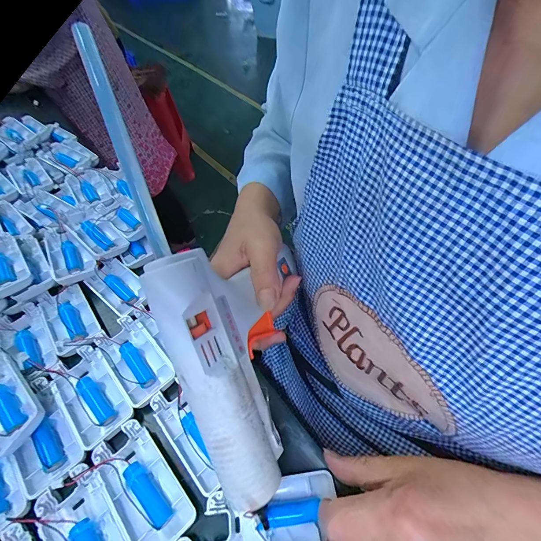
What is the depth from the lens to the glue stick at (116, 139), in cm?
19.4
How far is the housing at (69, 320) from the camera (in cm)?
32.7
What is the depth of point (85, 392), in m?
0.273
